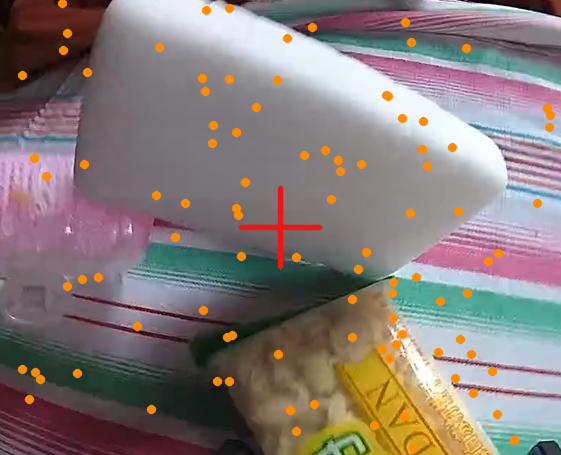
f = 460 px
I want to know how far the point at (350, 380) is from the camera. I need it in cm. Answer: 10.7 cm
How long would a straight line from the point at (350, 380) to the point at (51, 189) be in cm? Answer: 9.4 cm
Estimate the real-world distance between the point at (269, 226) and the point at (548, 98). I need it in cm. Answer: 15.9 cm
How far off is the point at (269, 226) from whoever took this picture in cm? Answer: 11.2 cm
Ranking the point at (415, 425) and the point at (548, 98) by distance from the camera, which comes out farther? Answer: The point at (548, 98)
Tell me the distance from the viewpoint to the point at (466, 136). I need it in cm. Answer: 9.5 cm
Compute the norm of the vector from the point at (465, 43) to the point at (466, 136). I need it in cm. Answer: 14.7 cm
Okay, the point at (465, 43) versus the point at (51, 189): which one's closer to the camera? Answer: The point at (51, 189)
